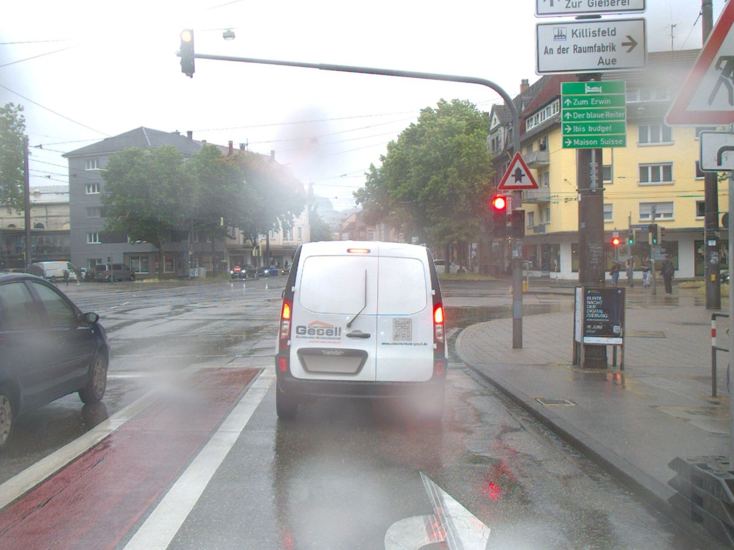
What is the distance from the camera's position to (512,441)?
7200 mm

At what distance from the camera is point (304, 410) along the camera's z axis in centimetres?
738

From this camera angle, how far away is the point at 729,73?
4.35 meters

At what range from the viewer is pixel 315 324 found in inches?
292

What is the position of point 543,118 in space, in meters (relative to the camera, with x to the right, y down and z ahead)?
(2.86, -2.41, 12.32)

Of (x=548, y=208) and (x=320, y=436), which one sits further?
(x=548, y=208)

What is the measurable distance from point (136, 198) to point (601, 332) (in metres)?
70.5

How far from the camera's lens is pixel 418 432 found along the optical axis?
24.2ft

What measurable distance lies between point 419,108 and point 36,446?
8317 mm

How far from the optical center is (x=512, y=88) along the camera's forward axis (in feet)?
40.7

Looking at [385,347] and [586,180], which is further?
[586,180]

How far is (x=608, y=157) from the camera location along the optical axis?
12162 mm

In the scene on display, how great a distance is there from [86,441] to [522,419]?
4.23 m

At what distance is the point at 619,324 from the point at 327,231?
656 cm

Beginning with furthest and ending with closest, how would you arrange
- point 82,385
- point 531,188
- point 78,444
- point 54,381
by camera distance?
point 531,188, point 82,385, point 54,381, point 78,444

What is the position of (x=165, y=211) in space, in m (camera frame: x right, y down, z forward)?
(-20.82, -6.23, 78.70)

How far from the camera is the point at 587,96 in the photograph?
39.4ft

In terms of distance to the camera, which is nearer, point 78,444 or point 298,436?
point 78,444

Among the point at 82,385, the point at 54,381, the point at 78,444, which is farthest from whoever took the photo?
the point at 82,385

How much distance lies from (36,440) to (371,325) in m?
3.09

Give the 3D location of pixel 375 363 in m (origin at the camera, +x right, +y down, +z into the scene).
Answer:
(0.09, 0.82, 7.38)

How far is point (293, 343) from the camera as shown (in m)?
7.41

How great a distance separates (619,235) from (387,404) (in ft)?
163
